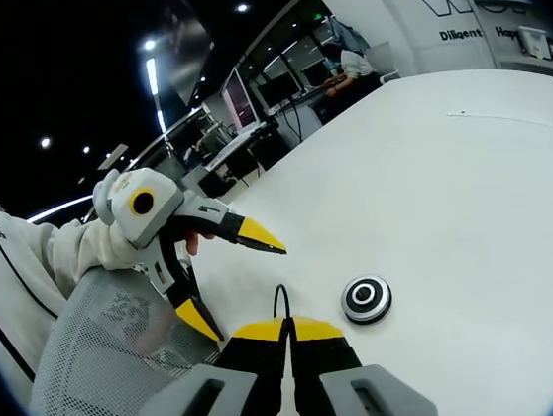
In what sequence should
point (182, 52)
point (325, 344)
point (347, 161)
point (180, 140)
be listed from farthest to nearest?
1. point (180, 140)
2. point (182, 52)
3. point (347, 161)
4. point (325, 344)

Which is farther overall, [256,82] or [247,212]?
[256,82]

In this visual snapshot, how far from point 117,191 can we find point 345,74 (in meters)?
2.23

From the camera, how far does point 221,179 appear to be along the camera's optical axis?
10.722ft

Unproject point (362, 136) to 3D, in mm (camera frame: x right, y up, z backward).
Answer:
(199, 169, -444)

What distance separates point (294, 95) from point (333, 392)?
2.84m

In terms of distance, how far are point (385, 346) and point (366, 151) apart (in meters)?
0.35

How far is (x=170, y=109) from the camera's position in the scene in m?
3.63

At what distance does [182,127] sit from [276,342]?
4417 mm

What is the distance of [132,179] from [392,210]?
279 mm

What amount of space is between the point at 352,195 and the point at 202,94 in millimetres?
4577

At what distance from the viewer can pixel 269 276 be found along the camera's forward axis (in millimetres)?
260

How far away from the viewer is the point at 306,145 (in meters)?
0.62

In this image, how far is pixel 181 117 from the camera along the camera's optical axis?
3.76m

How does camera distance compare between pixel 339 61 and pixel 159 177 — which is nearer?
pixel 159 177

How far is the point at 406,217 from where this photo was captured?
0.659 feet

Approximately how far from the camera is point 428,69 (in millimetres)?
849

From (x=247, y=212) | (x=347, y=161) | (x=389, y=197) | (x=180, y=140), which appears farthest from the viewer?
(x=180, y=140)

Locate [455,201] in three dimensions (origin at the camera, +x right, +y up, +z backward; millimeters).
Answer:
(196, 11, -169)

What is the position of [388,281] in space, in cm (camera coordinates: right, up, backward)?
(10.0, -6.4, -16.0)

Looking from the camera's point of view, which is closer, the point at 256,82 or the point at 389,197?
the point at 389,197

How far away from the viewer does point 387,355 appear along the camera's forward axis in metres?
0.11

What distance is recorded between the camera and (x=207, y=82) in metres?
3.69
